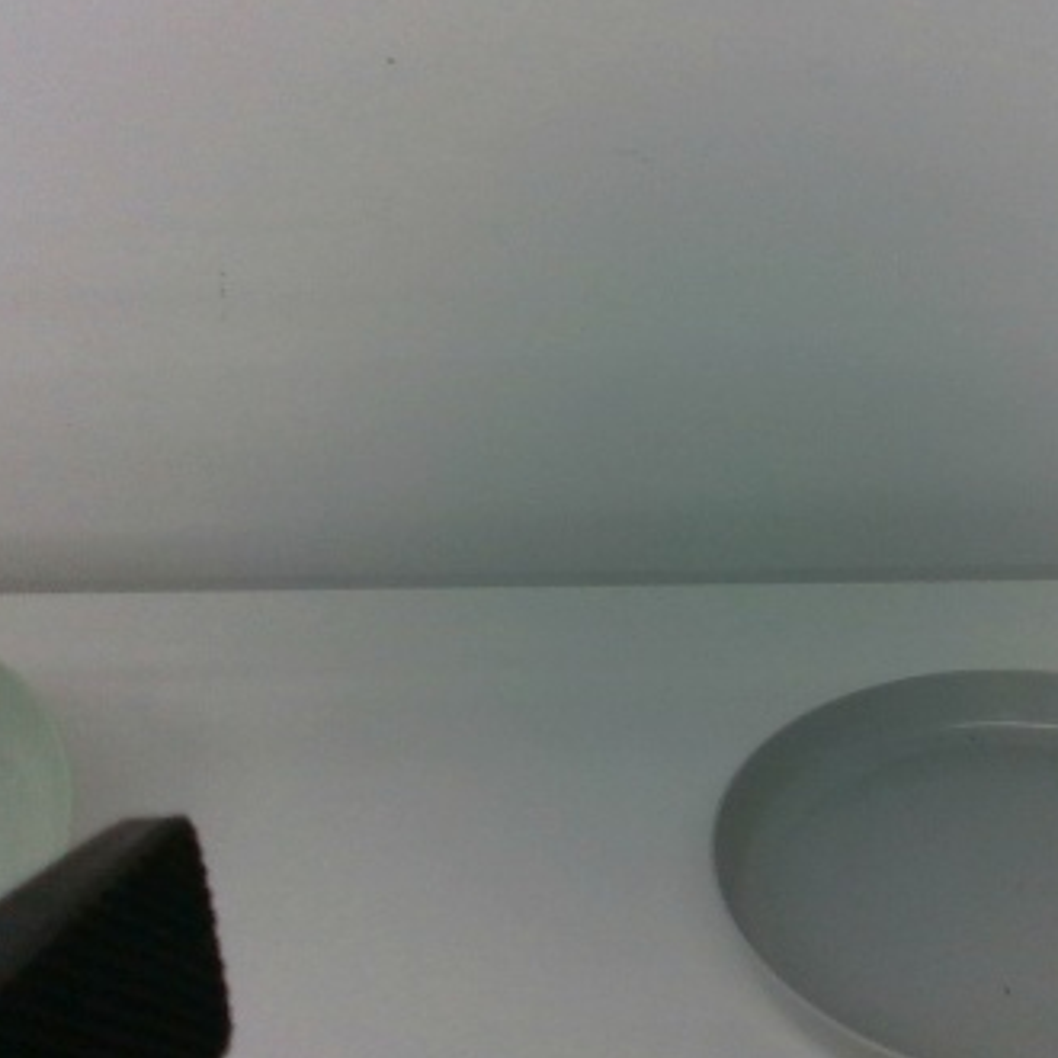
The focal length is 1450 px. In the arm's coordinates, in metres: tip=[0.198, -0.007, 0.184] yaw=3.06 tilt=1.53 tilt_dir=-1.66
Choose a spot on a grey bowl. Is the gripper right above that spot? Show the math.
Grey bowl: at (1040, 867)
Going straight down, the gripper lands: below the image
Offset right in the image: about 0.089 m
Offset up in the image: about 0.277 m
Image right, in the arm's axes = (cos(yaw), sin(yaw)) = (cos(3.06), sin(3.06)) = (-0.997, 0.082)
Image up, in the arm's axes = (-sin(yaw), cos(yaw)) = (-0.082, -0.997)
Move = offset right * image right + offset up * image up = 0.089 * (-0.997, 0.082) + 0.277 * (-0.082, -0.997) = (-0.111, -0.269) m
New position = tip + move = (0.198, -0.007) + (-0.111, -0.269) = (0.087, -0.276) m
Distance to move = sqrt((-0.111)^2 + (-0.269)^2) = 0.291 m
Lined up (within 0.02 m)? 0.291 >= 0.02, so no
